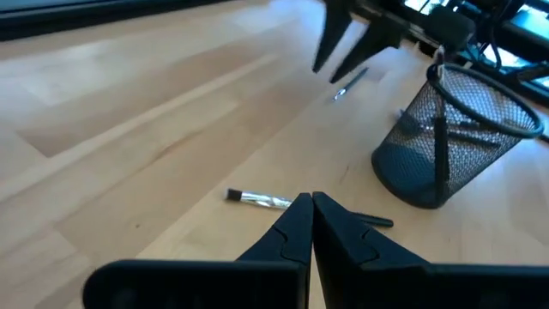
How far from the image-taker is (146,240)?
0.166 m

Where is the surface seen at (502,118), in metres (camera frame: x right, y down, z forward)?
(0.194, -0.034, 0.236)

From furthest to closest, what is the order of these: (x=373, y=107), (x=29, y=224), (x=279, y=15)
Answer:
1. (x=279, y=15)
2. (x=373, y=107)
3. (x=29, y=224)

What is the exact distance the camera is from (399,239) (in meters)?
0.222

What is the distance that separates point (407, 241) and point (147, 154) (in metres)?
0.215

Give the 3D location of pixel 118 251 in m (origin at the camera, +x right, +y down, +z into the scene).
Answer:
(-0.090, 0.054, 0.157)

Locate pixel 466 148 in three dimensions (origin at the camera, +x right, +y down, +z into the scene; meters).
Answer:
(0.144, -0.007, 0.210)

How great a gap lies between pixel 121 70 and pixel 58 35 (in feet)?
0.269

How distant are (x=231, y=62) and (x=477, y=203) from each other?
1.037 ft

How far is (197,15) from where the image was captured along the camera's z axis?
16.06 inches

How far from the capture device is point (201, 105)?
0.268 metres

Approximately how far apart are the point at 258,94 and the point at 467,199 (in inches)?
9.65

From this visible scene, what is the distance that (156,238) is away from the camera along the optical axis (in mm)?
168

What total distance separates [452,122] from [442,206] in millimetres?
98

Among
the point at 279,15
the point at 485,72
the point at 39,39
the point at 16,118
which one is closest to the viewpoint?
the point at 16,118

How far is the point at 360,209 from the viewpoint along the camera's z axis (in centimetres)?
23.3

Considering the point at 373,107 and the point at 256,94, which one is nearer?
the point at 256,94

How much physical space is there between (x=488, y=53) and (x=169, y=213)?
2.344 ft

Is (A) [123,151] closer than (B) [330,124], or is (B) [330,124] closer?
(A) [123,151]

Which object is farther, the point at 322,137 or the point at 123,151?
the point at 322,137

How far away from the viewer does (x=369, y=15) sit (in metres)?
0.280

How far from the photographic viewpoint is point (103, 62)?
0.271 m

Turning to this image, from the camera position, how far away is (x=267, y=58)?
375mm
